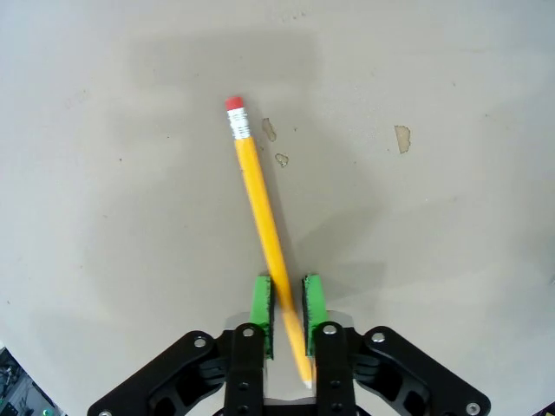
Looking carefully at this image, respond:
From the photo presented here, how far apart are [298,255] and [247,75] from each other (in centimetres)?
8.6

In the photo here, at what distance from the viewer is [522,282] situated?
156 mm

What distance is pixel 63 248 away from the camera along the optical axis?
156 mm

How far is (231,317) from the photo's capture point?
0.17 meters

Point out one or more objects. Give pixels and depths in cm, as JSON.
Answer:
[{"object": "yellow-orange pencil", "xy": [256, 195], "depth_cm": 13.3}]

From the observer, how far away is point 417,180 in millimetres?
135

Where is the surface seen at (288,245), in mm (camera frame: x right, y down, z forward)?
(5, 16, 149)

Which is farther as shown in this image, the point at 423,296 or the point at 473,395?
the point at 423,296

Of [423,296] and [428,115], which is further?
[423,296]

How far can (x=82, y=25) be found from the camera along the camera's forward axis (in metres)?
0.11

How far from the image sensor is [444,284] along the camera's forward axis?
0.16 metres

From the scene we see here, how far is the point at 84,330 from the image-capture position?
7.14 inches

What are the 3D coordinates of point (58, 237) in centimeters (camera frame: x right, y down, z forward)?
(-12.8, 1.5, 15.3)

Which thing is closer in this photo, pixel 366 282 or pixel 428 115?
pixel 428 115

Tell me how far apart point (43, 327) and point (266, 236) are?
0.20 metres

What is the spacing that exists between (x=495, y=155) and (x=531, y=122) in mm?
30

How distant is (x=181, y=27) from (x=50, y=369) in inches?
11.66

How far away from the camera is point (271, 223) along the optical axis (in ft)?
0.46
